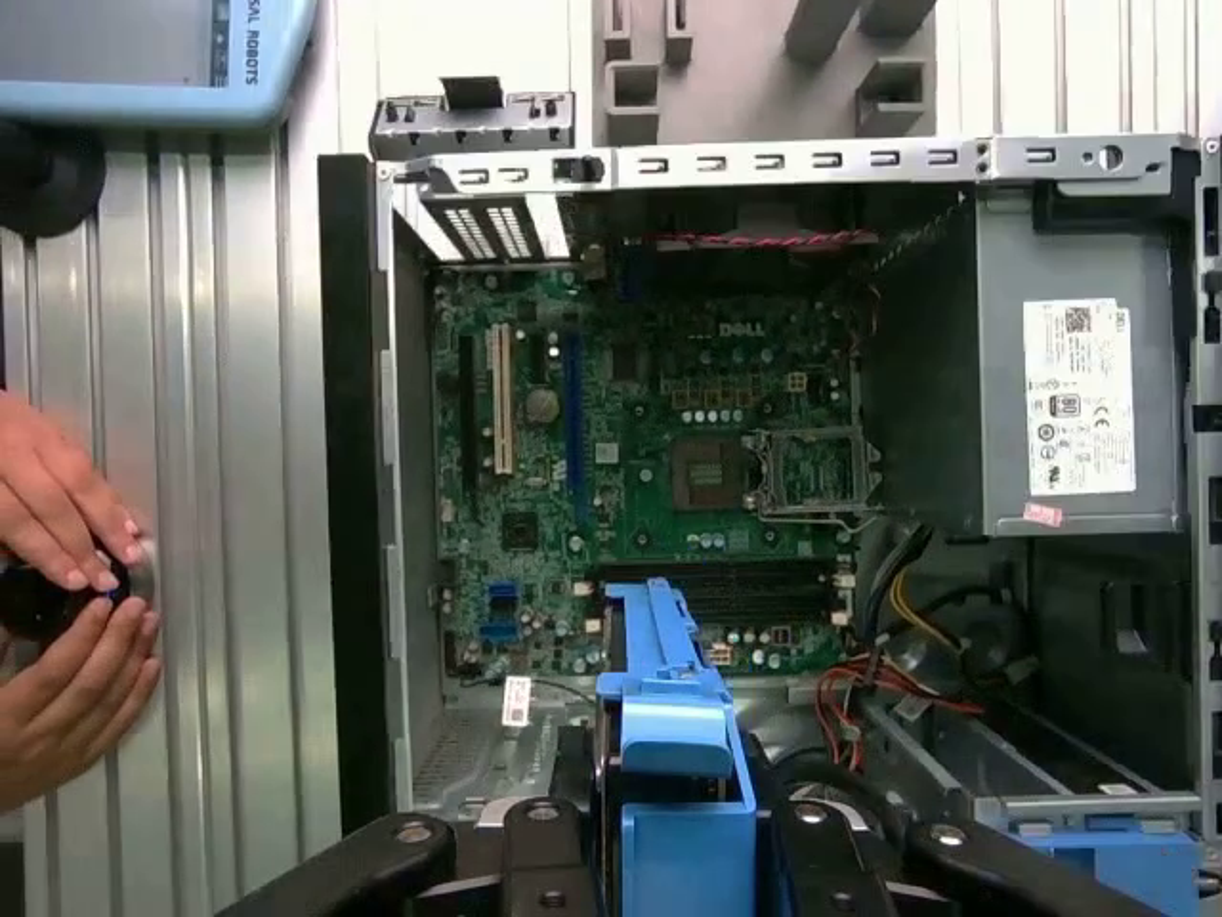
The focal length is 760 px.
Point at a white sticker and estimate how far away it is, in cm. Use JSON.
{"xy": [1075, 339], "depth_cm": 30.0}
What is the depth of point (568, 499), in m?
0.441
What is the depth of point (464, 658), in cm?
43.7
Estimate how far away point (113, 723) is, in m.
0.446
